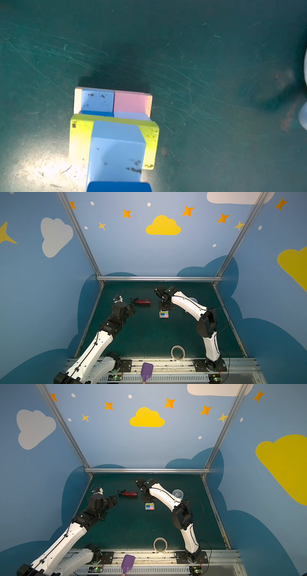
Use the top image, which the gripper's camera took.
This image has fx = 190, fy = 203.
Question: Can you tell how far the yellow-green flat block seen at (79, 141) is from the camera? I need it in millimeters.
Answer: About 120 mm.

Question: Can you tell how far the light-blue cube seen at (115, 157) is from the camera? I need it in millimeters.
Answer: About 97 mm.

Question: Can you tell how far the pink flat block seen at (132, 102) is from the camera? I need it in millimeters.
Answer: About 171 mm.

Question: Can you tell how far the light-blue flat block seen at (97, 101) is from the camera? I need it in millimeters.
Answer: About 163 mm.

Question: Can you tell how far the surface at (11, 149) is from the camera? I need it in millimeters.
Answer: About 177 mm.

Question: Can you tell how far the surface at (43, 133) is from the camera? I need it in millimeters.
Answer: About 183 mm.

